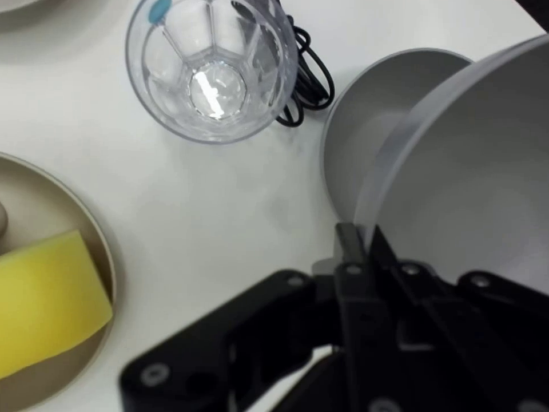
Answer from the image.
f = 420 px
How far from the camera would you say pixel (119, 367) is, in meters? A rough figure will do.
~0.41 meters

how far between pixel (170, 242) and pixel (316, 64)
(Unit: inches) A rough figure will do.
~8 inches

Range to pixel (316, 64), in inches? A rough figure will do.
~15 inches

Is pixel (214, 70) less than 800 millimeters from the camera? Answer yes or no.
yes

